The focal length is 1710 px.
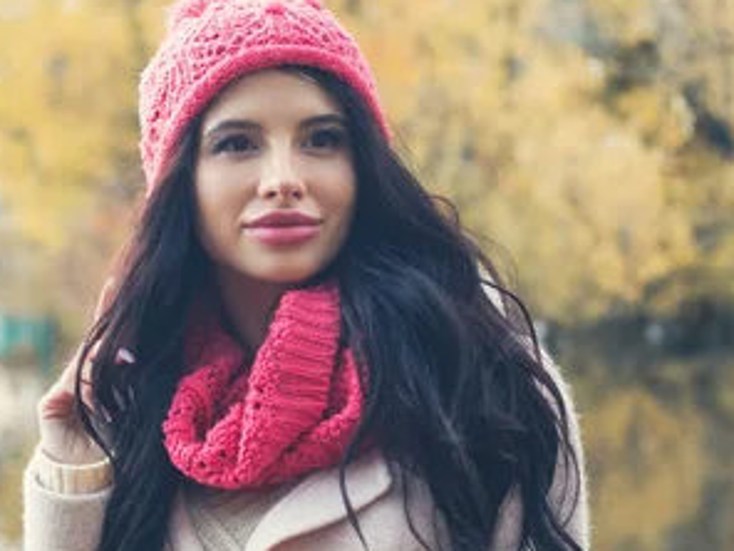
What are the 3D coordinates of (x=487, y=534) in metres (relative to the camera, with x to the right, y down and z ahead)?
(0.12, 0.26, 1.74)

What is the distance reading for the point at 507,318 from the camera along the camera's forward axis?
6.15 feet

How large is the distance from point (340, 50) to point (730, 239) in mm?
18023

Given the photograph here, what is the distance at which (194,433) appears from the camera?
1.76 metres

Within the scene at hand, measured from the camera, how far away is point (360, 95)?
5.99 ft

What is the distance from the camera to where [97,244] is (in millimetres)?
17787

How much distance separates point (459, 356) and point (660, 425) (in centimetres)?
1278

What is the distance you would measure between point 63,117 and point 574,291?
5.76 meters

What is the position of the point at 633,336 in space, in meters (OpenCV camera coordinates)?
(3.14, 0.72, 20.06)

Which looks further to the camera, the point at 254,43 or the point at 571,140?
the point at 571,140

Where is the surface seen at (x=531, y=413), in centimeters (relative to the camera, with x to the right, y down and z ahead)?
(17, 14, 179)

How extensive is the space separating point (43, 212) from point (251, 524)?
56.8ft

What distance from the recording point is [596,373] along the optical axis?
17539mm

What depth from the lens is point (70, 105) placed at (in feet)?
60.3

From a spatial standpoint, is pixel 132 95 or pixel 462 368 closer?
pixel 462 368

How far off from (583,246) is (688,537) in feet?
24.7

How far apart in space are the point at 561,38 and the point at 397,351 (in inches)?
672

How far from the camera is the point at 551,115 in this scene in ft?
56.4

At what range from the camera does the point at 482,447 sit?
1753 millimetres

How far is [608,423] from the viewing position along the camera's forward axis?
1447cm

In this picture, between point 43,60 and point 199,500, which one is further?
point 43,60
